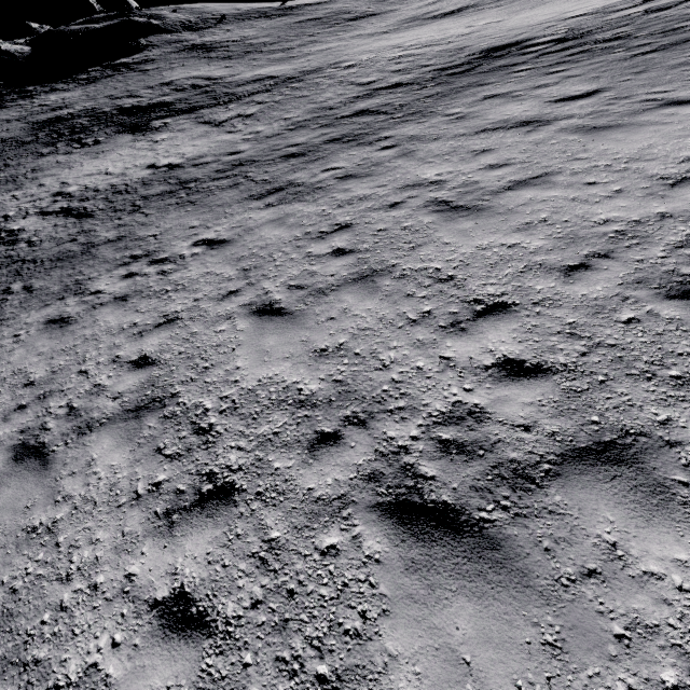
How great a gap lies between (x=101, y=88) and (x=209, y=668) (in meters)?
45.1

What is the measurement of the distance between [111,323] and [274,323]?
13.2ft

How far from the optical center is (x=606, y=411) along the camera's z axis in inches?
131

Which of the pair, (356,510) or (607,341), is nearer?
(356,510)

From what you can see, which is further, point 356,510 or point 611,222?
point 611,222

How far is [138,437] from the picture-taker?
4.75 metres

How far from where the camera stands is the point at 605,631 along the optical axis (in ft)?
7.62

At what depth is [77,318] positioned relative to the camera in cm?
788

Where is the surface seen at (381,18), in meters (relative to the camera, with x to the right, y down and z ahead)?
(3.95, -35.66, 37.72)

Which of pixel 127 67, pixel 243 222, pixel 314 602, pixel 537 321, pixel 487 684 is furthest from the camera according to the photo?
pixel 127 67

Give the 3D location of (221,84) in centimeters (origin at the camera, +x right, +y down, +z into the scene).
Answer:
(-982, -2071, 2744)

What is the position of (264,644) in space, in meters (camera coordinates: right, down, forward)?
(-0.64, 2.40, 2.77)

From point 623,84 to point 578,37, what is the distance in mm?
7533

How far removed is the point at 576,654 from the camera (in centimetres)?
228

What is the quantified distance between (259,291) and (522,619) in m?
5.88

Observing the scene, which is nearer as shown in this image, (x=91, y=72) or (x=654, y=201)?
(x=654, y=201)

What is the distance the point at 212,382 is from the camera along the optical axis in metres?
5.14

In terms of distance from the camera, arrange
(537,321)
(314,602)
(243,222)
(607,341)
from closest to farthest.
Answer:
(314,602) < (607,341) < (537,321) < (243,222)

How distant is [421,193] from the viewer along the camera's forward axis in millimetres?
7730

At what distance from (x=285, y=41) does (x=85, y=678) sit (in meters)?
48.3

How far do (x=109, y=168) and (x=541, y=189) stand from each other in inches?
791

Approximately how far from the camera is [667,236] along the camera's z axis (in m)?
4.75

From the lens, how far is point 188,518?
146 inches
